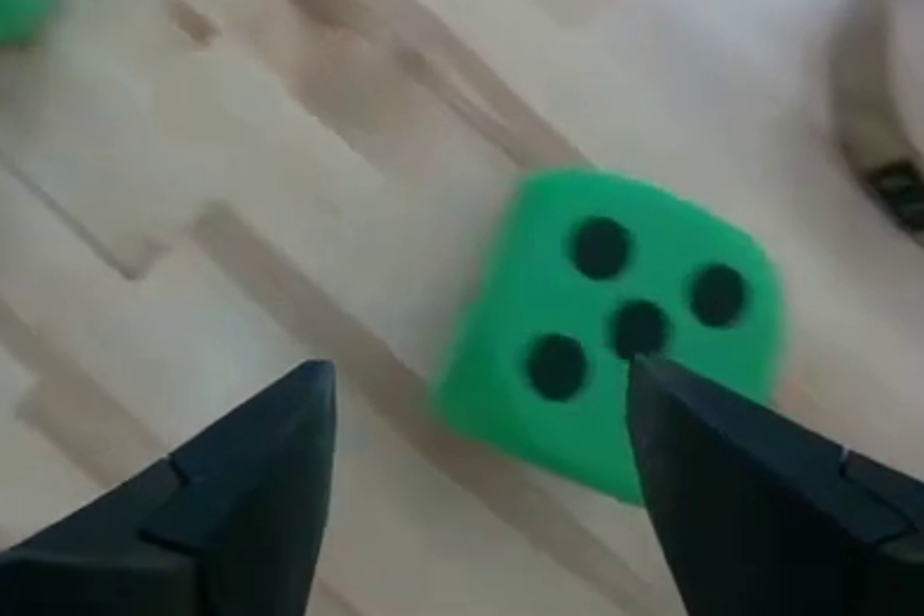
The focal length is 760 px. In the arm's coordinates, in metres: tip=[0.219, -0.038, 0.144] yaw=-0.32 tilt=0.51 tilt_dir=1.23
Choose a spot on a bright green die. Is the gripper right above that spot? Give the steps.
Bright green die: pixel (624, 276)
Going straight down, the gripper lands at: (462, 393)
Offset right in the picture ≈ 0.041 m
Offset up in the picture ≈ 0.031 m
Picture right, in the arm's axes = (cos(yaw), sin(yaw)) = (cos(-0.32), sin(-0.32)) = (0.949, -0.315)
Picture up, in the arm's axes = (-sin(yaw), cos(yaw)) = (0.315, 0.949)
Move = offset right × picture right + offset up × picture up = 0.041 × (0.949, -0.315) + 0.031 × (0.315, 0.949) = (0.049, 0.017) m
Goal = tip + move = (0.219, -0.038) + (0.049, 0.017) = (0.268, -0.021) m
Length of the move = √(0.049² + 0.017²) = 0.052 m
Lined up (within 0.02 m)? 0.052 ≥ 0.02, so no
